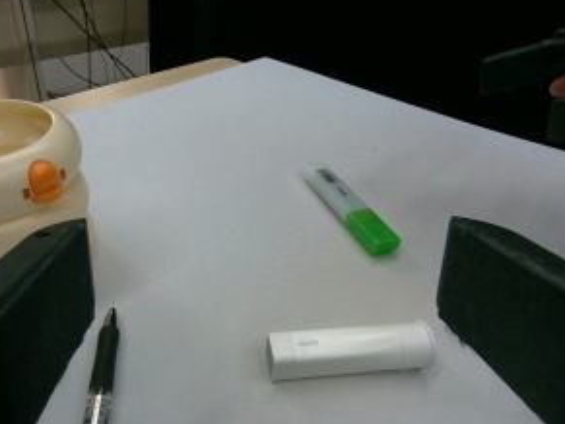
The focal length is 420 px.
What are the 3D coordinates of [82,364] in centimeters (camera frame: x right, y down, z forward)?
(-10.6, 8.1, 21.2)

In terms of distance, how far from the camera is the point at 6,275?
0.214 ft

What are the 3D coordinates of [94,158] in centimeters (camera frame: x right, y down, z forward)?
(-18.0, -5.1, 38.3)

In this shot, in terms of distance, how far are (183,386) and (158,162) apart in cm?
23.5

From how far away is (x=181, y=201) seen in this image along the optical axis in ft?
1.134

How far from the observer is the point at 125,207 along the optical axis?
328 mm

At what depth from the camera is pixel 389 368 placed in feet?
0.776

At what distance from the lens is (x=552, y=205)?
41.6 cm

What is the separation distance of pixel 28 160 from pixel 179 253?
125mm

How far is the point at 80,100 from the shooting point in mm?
536

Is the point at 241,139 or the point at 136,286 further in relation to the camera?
the point at 241,139

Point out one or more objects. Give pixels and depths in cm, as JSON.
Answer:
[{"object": "green-capped highlighter", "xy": [352, 209], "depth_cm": 33.8}, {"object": "white capped tube", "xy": [350, 351], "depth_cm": 22.9}, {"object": "black pen", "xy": [101, 378], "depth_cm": 20.0}]

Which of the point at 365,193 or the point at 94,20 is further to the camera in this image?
the point at 94,20

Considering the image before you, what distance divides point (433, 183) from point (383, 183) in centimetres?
5.2

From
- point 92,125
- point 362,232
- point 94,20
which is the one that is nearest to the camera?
point 362,232

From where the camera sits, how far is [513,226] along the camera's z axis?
1.247ft

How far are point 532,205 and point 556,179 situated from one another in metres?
0.070

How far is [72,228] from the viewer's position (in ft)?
0.267
